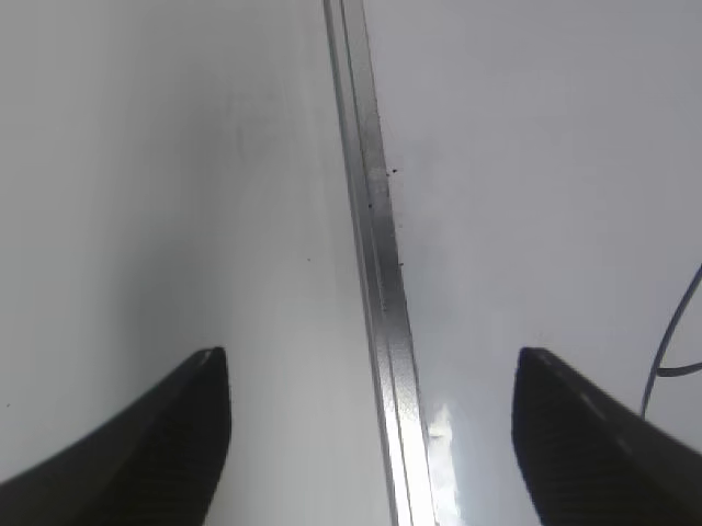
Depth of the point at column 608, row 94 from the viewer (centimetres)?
Maybe 26.9 centimetres.
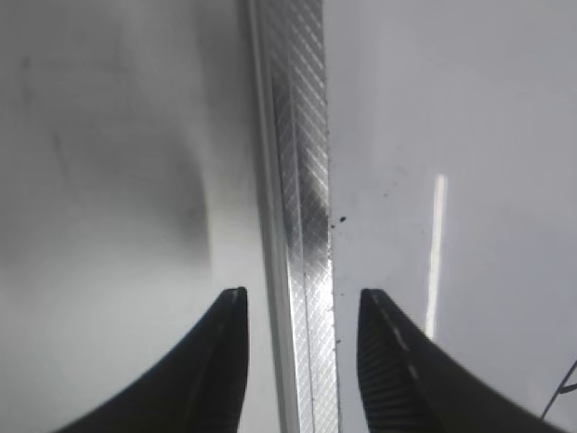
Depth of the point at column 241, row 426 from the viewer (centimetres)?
Maybe 17.4 centimetres.
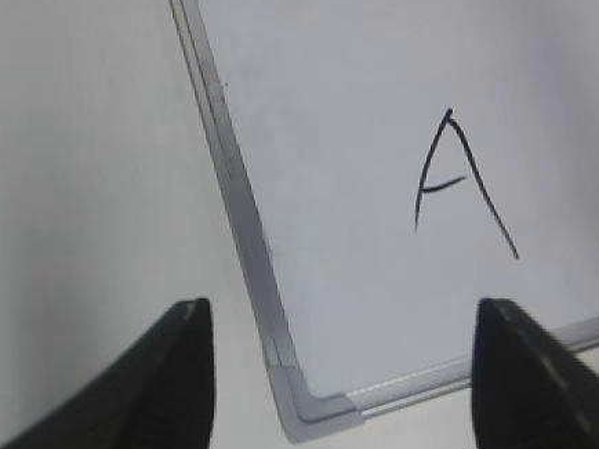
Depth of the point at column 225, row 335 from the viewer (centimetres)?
Maybe 43.5 centimetres.
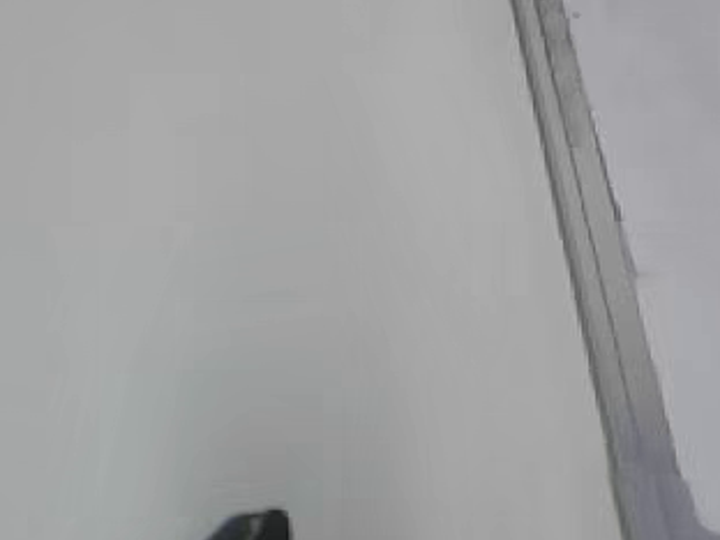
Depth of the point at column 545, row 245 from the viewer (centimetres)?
Maybe 39.9 centimetres.
